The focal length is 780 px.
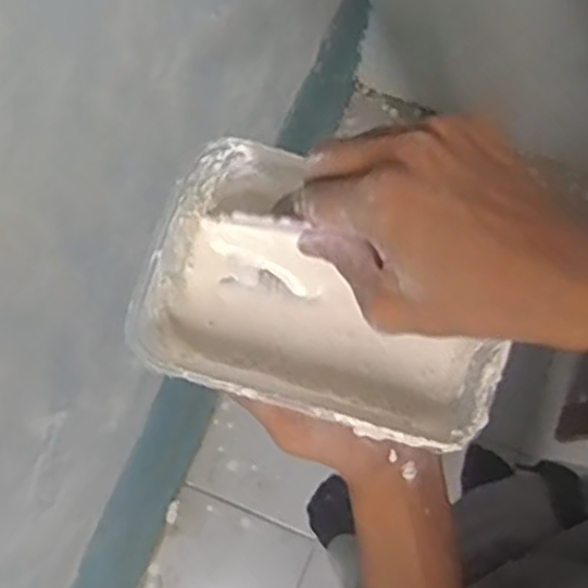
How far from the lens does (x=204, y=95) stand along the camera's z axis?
646 mm

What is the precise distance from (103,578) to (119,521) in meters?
0.11

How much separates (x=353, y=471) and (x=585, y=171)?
150.0 cm

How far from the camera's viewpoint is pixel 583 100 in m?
1.57

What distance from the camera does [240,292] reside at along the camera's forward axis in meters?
0.41

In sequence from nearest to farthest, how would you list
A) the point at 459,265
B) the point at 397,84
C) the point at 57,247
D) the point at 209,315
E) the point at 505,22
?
1. the point at 459,265
2. the point at 209,315
3. the point at 57,247
4. the point at 505,22
5. the point at 397,84

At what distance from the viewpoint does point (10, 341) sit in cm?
44.9

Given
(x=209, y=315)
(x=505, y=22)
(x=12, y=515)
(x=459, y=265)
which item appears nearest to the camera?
(x=459, y=265)

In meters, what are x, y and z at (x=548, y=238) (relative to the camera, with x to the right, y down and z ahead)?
(0.096, -0.021, 0.295)

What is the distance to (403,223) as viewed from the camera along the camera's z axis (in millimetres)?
282

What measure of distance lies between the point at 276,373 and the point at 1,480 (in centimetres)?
23.8

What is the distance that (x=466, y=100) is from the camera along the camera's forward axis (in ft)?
5.51

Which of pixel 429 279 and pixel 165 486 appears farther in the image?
pixel 165 486

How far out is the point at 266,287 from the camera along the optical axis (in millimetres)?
415

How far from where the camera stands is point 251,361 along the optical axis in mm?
404

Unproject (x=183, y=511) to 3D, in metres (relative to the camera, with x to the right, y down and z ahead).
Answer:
(-0.218, 0.427, 1.529)

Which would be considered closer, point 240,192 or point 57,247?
point 240,192

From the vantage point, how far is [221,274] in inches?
16.32

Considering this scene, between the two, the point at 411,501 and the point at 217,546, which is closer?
the point at 411,501

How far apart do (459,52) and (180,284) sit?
4.305 feet

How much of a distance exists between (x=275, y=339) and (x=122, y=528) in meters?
1.22

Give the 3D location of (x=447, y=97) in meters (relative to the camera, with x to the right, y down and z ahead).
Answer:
(0.331, -0.425, 1.688)

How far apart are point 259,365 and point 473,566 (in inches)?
11.74
